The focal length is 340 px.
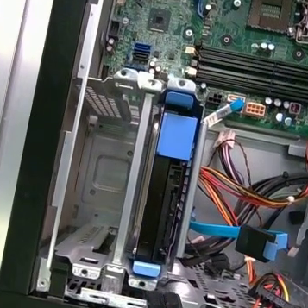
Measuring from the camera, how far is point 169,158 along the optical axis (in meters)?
0.21

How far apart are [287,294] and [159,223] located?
0.09 m

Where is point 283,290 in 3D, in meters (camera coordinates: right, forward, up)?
(0.077, 0.200, -0.081)

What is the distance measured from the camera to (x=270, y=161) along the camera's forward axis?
365mm

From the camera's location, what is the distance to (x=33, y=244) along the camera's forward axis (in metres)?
0.19

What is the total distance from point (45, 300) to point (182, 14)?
0.30m

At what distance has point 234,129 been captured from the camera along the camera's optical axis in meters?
0.37

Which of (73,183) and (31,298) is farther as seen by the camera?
(73,183)

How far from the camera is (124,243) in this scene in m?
0.21

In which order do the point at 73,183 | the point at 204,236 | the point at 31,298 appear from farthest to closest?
the point at 73,183
the point at 204,236
the point at 31,298

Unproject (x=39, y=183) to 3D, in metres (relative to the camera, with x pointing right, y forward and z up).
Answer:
(-0.065, 0.191, -0.017)

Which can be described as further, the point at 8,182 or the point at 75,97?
the point at 8,182

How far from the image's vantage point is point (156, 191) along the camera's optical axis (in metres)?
0.21

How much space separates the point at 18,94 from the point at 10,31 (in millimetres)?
70

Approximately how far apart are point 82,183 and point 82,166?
0.02 meters

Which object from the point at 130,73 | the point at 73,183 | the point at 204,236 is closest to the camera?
the point at 130,73

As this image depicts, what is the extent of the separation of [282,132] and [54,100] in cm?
25.5

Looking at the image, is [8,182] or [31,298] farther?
[8,182]

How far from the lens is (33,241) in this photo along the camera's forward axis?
189 mm

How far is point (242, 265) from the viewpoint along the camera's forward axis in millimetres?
332

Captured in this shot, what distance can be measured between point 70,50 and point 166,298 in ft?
0.47

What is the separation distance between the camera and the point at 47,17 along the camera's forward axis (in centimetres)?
37.8

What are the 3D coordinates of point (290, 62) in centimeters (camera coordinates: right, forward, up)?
(14.0, 35.9, 9.3)
